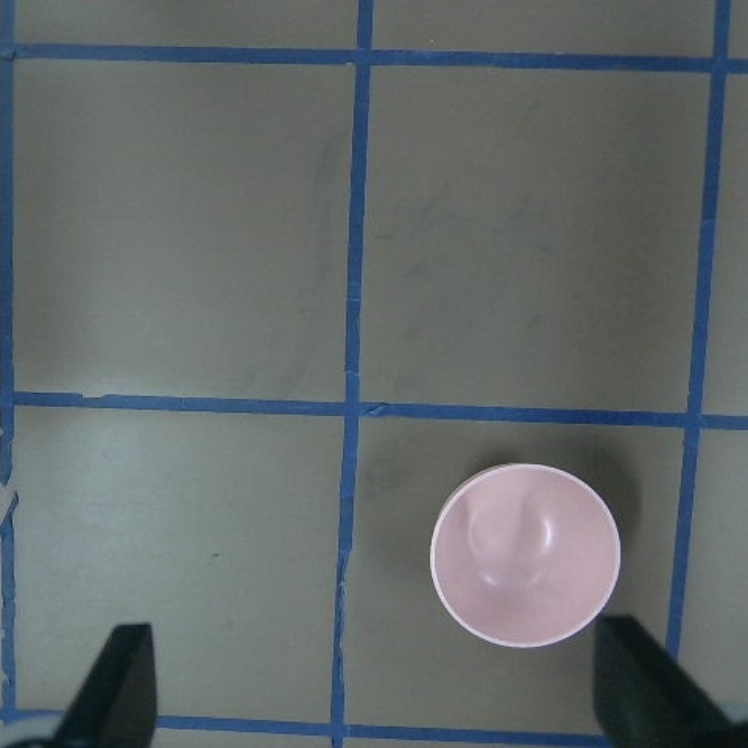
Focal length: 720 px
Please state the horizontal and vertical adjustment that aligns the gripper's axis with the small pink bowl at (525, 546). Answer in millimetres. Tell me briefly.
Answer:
Shift 133 millimetres right and 99 millimetres down.
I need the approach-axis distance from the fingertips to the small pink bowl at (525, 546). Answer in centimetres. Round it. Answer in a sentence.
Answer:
Along the gripper's pointing direction, the small pink bowl at (525, 546) lies ahead of the fingertips by 34 centimetres.
